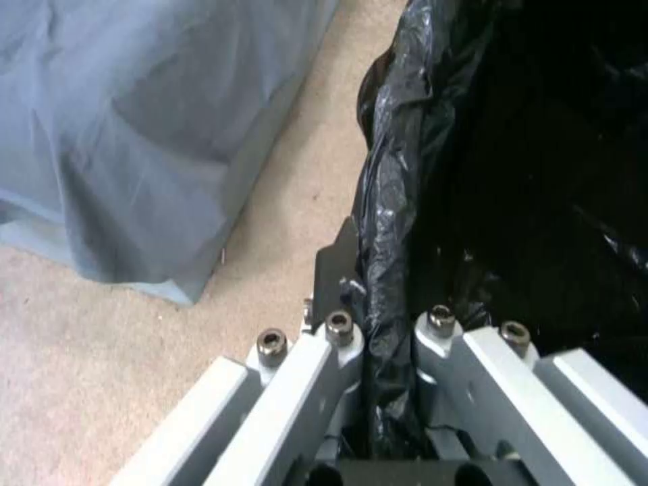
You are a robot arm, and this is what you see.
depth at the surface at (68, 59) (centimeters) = 34.8
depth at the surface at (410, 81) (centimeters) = 10.9
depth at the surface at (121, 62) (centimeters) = 33.9
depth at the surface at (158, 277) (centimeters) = 42.0
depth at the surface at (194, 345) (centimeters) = 50.2
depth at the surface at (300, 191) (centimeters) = 59.3
